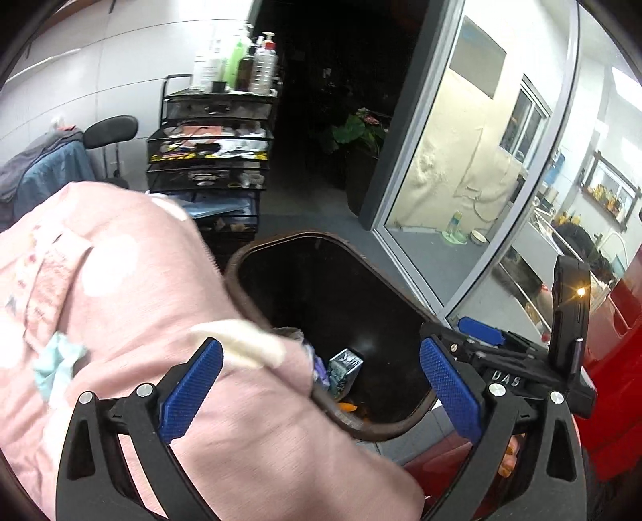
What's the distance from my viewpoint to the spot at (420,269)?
1465 mm
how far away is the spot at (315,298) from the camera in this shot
469 mm
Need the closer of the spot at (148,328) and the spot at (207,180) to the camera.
the spot at (148,328)
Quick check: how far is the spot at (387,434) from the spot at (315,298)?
311 mm
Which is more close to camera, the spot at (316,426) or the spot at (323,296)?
the spot at (316,426)
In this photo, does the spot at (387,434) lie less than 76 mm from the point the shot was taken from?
no
